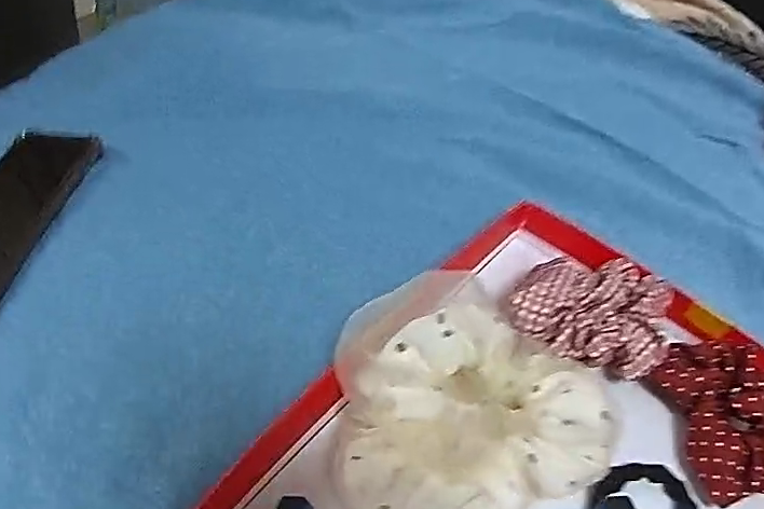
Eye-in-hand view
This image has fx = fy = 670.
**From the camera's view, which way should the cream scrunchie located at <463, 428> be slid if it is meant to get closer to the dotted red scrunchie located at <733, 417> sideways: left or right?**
Right.

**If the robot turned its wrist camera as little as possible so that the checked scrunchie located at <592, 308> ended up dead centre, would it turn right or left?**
Right.

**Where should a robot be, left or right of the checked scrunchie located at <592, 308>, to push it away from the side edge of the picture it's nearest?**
Right.

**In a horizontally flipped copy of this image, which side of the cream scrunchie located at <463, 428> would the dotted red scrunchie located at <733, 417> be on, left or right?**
Left.

